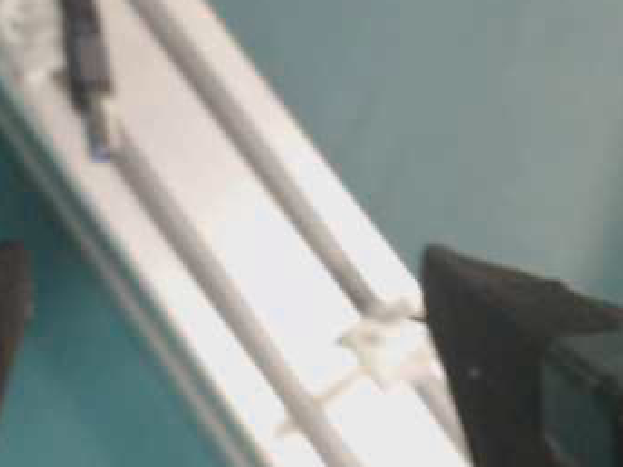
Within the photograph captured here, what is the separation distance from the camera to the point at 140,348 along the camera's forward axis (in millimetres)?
291

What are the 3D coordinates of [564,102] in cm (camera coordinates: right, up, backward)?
(7.8, 4.1, -35.9)

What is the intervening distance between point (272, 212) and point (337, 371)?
0.04 metres

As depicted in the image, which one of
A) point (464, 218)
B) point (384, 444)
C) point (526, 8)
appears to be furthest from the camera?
point (526, 8)

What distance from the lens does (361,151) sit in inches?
13.04

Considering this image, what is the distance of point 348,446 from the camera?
27.0 centimetres

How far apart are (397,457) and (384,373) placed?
0.064ft

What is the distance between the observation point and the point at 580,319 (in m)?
0.12

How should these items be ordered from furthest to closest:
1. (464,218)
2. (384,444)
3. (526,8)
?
(526,8) → (464,218) → (384,444)

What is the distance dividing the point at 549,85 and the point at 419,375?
124 millimetres

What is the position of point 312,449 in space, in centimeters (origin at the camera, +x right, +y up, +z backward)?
(0.0, -5.0, -26.6)

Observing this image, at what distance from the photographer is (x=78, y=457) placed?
0.911 feet

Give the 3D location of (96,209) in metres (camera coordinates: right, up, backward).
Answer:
(-0.051, 0.006, -0.272)

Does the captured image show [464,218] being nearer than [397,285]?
No

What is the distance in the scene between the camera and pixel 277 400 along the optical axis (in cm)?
26.8

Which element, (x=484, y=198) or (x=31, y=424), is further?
(x=484, y=198)

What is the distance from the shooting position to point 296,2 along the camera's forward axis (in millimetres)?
343

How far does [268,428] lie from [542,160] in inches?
5.23

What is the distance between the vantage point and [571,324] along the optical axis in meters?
0.12

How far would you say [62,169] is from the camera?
0.902ft

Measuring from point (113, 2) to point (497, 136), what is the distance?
0.402ft

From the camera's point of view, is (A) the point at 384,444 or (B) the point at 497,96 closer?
(A) the point at 384,444

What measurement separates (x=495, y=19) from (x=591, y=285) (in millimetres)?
89
